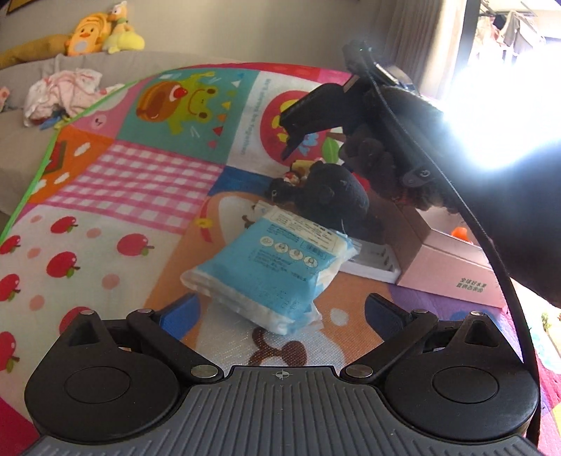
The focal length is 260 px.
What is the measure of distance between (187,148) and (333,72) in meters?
0.304

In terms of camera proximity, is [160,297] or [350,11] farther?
[350,11]

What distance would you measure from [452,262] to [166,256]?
26.4 cm

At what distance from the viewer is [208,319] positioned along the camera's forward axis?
159 mm

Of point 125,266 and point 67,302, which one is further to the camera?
point 125,266

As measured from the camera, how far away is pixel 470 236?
36.0 centimetres

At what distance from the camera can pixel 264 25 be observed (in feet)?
3.026

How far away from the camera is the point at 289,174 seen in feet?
1.154

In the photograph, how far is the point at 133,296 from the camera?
0.508ft

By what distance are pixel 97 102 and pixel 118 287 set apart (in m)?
0.409

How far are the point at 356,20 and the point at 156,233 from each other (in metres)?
1.303

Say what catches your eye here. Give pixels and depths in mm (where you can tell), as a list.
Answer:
- pink box (452, 267): 222 mm
- blue tissue pack (274, 263)
- white tray (372, 263): 247 mm
- black plush toy (330, 193): 255 mm

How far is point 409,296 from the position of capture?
0.758ft

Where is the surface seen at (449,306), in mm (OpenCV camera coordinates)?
(181, 80, 231)

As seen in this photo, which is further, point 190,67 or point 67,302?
point 190,67

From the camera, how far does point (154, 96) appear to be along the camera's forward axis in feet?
1.192

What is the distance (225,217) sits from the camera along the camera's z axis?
0.269 metres

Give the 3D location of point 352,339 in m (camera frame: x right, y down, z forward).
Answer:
(0.052, 0.078, 0.174)
